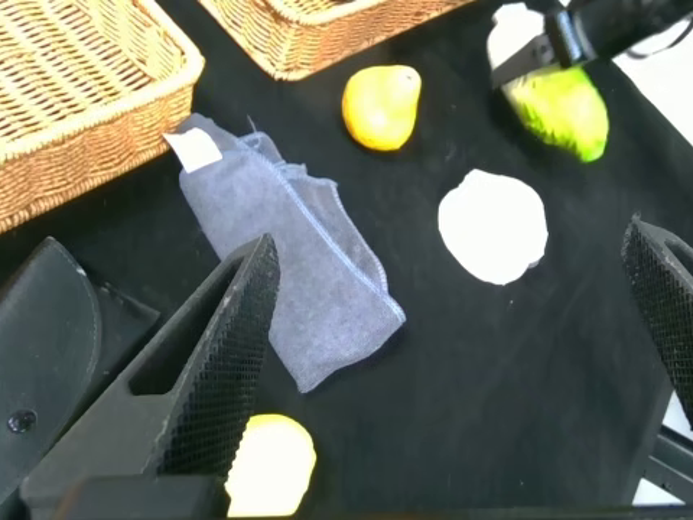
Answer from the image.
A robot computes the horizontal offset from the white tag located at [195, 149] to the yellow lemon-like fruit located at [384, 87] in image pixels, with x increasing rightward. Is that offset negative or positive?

positive

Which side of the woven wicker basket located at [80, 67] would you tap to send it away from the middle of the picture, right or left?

right

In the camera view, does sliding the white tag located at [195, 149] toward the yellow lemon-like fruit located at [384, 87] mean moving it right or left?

right

